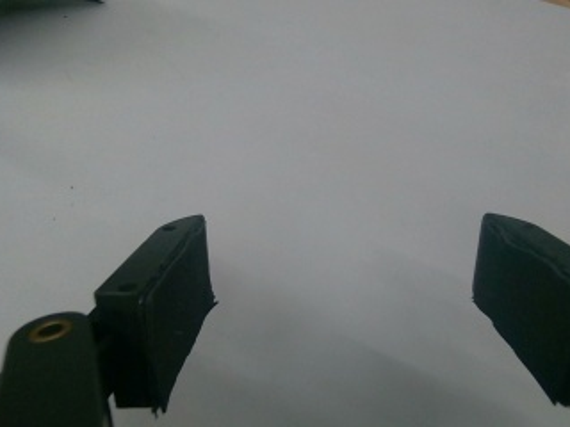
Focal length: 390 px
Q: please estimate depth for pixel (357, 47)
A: 250 millimeters.
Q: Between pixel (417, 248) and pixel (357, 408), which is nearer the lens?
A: Pixel (357, 408).
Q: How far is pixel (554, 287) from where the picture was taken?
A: 69 millimeters.
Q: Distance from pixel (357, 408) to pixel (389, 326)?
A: 29 millimeters.
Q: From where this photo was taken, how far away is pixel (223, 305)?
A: 128 millimeters.
